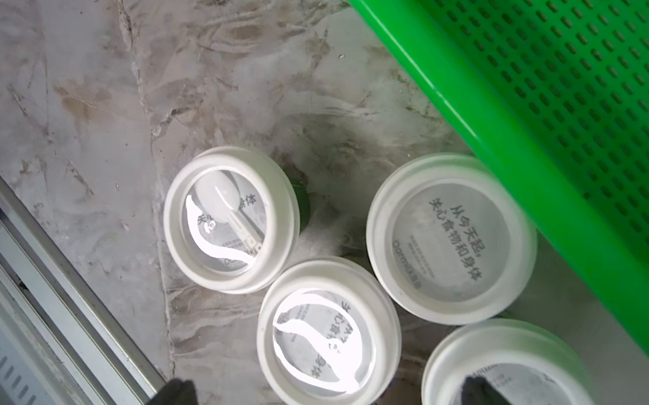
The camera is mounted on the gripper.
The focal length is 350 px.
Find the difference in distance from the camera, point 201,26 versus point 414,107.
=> around 1.4 inches
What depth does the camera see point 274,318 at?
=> around 6.8 inches
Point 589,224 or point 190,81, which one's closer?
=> point 589,224
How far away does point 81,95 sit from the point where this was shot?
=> around 11.5 inches
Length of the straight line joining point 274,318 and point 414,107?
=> around 5.8 inches
